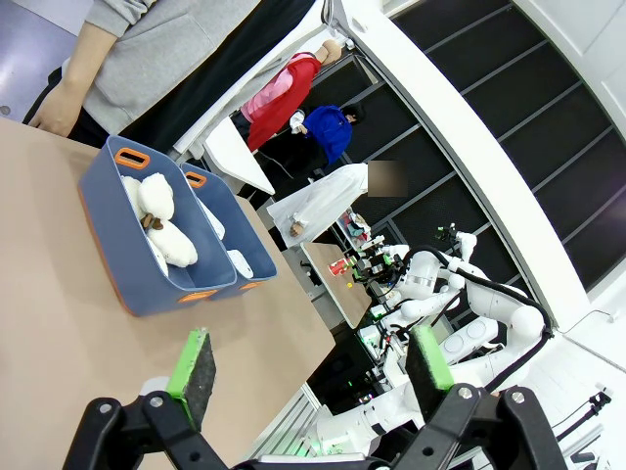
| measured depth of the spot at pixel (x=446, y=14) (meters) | 3.95 |
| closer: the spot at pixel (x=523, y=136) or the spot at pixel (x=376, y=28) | spot at pixel (x=523, y=136) |
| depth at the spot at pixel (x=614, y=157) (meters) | 3.01 |
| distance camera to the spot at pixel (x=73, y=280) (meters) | 0.38 |
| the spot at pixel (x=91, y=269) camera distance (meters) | 0.42 |
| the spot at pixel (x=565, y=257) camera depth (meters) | 3.12 |
